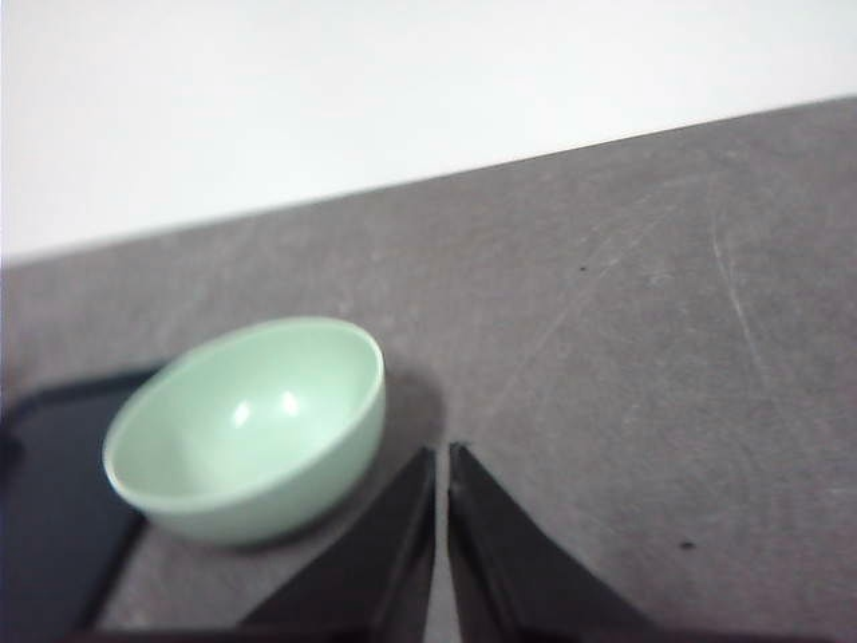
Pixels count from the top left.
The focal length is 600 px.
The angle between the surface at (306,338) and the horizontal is 69 deg.
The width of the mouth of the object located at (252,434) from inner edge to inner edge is 13.3 centimeters.
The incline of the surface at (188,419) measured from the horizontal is 73 deg.
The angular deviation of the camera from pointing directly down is 60 deg.
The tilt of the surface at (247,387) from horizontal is 77 deg.
